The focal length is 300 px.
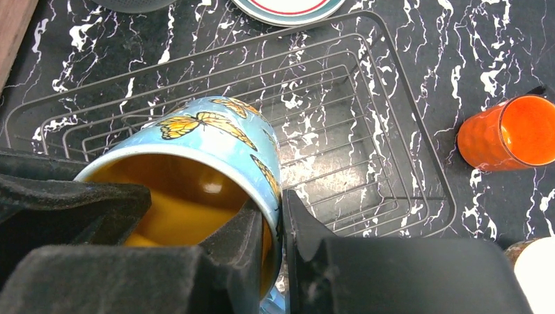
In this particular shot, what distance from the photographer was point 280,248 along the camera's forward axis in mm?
119

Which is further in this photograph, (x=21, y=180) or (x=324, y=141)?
(x=324, y=141)

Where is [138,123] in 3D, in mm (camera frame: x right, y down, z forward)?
(-189, -46, 410)

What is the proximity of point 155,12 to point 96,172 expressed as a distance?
0.41 meters

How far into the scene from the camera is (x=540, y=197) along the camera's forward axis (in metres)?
0.43

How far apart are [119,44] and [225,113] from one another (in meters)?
0.36

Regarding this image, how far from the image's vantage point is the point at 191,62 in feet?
1.40

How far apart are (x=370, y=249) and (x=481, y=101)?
517mm

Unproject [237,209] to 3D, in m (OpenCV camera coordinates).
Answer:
(-0.024, 0.031, 0.180)

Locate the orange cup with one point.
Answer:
(514,134)

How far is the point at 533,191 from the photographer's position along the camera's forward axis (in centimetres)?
43.1

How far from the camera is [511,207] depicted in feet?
1.40

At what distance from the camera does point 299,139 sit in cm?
42.1

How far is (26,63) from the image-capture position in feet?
1.36

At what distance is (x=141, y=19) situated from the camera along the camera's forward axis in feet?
1.42

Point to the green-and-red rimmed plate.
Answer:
(288,1)

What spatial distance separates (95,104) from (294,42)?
293 mm

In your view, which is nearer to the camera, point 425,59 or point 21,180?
point 21,180

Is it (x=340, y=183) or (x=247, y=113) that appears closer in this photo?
(x=247, y=113)
